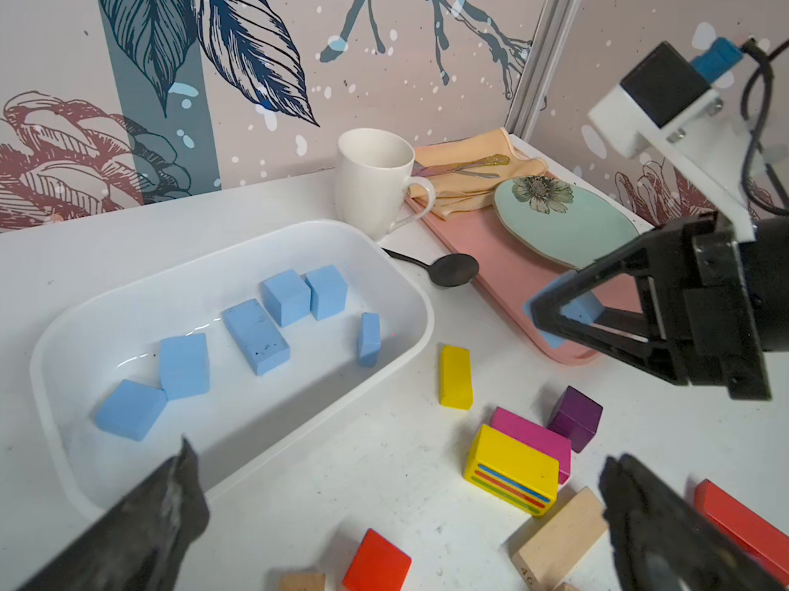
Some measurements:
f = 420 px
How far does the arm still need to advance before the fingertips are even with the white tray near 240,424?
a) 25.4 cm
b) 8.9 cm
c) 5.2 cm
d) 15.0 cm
d
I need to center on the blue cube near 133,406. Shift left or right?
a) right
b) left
b
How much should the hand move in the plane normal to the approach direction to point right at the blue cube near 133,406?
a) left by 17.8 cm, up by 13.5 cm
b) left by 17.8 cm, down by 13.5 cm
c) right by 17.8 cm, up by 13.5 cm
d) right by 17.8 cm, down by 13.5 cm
b
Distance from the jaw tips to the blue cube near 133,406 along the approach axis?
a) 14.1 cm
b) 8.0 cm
a
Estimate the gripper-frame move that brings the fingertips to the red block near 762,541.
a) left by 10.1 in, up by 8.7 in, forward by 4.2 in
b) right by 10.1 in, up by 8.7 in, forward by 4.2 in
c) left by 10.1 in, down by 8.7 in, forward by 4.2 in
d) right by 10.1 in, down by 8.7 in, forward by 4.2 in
d
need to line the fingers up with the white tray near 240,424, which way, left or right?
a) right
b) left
b
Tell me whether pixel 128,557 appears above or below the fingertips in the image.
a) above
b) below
b
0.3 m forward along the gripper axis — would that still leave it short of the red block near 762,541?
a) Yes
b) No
b
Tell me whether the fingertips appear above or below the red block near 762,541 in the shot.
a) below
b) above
b
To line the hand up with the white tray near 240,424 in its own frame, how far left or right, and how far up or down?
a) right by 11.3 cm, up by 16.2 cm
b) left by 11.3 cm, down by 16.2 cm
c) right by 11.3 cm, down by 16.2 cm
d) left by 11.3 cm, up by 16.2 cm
b
